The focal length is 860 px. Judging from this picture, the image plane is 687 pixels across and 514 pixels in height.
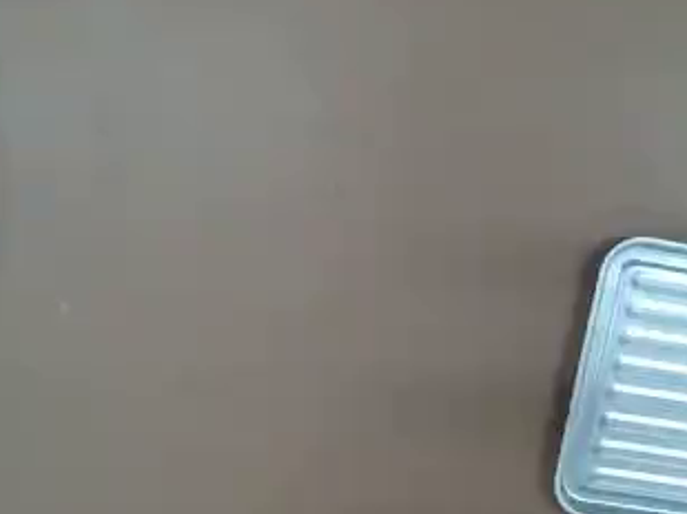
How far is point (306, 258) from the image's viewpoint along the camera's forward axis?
22.40 inches

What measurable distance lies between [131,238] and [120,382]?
3.79 inches

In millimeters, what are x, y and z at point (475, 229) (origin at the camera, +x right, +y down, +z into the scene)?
(87, -18, 565)

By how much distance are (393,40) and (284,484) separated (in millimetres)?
302

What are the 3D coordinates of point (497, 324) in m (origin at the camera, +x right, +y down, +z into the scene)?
(0.104, 0.046, 0.572)

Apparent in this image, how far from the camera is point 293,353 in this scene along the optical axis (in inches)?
22.68

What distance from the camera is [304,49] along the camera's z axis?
55.5cm

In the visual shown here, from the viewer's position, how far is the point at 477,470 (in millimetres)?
583

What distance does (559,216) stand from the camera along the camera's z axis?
564mm

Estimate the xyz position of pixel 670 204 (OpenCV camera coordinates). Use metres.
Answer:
(0.218, -0.035, 0.562)

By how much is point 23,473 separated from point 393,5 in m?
0.393

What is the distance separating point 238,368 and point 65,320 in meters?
0.116

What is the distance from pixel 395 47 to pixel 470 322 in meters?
0.183

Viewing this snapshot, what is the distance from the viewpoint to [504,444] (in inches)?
22.86

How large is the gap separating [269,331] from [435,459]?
0.473 feet

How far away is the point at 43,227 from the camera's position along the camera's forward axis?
1.868 feet

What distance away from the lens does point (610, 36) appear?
551 mm

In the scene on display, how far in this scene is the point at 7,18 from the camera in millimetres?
556
